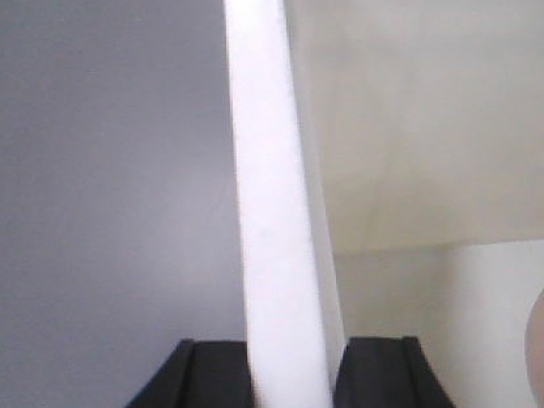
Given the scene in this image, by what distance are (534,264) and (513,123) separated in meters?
0.122

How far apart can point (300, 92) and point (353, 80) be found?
81 millimetres

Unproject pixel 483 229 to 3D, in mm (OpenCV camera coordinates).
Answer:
(117, 14, 353)

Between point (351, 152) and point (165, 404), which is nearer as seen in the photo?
point (165, 404)

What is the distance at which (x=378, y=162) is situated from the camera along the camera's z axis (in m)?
0.290

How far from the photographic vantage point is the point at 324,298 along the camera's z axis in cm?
11.5

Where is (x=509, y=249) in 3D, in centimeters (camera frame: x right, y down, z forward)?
(13.6, 2.6, 36.4)

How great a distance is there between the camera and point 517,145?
284 millimetres

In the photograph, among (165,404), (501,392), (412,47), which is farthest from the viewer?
(501,392)

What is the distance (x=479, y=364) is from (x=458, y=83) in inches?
6.55

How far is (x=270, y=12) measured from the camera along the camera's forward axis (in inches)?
5.52

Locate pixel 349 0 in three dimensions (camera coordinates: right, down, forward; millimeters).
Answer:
(23, -60, 193)

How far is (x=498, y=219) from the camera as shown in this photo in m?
0.343

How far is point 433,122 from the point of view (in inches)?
10.34

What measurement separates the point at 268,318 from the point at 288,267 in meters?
0.011

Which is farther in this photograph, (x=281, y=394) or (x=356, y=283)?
(x=356, y=283)

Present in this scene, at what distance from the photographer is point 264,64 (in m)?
0.133

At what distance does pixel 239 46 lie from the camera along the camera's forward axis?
136mm

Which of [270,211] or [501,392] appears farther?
[501,392]

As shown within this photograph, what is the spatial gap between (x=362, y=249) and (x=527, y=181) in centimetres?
9.7

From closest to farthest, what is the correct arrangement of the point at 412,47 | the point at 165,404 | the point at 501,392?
the point at 165,404, the point at 412,47, the point at 501,392

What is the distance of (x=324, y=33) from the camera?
0.201 m

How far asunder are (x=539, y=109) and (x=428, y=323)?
0.138m
